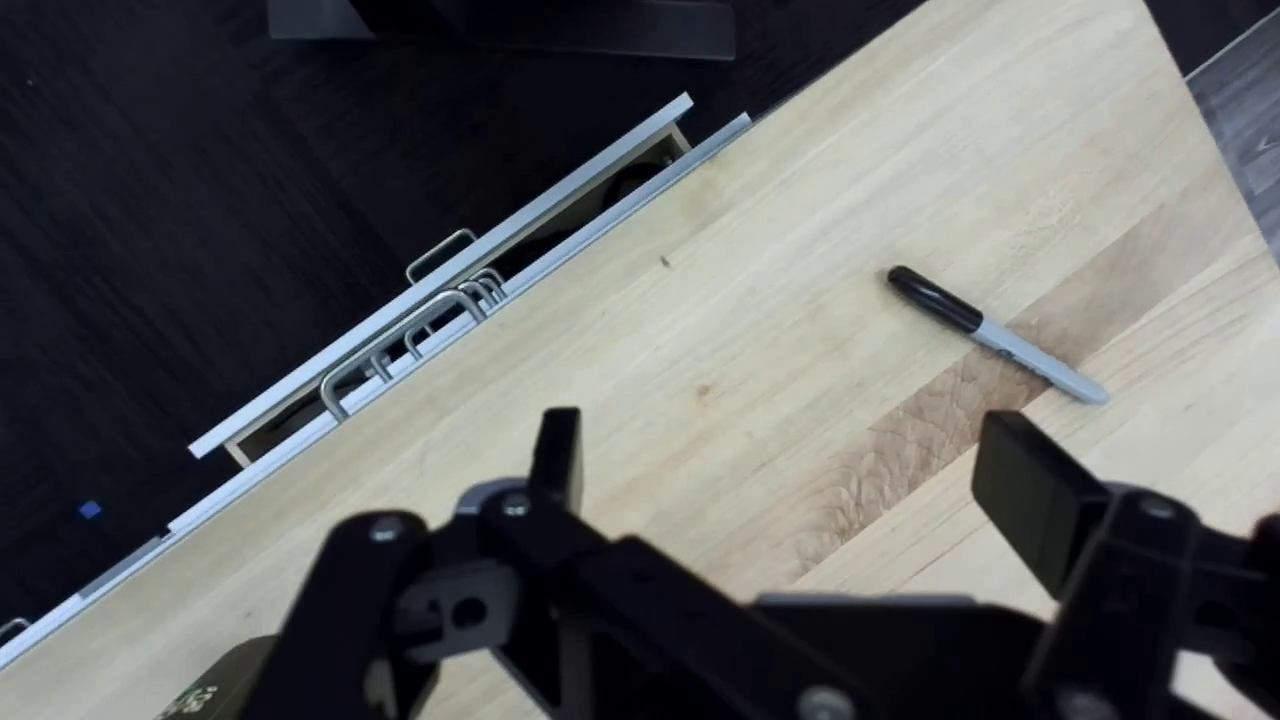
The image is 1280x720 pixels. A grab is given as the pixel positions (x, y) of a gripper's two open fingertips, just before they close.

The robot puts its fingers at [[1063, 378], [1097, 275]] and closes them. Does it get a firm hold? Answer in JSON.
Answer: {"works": false, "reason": "finger_hits_object"}

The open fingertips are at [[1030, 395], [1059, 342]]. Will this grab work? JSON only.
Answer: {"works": true}

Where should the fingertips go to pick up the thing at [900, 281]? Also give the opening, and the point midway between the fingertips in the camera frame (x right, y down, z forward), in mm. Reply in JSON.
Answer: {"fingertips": [[979, 368], [1012, 311]], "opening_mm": 32, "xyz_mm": [174, -11, 363]}

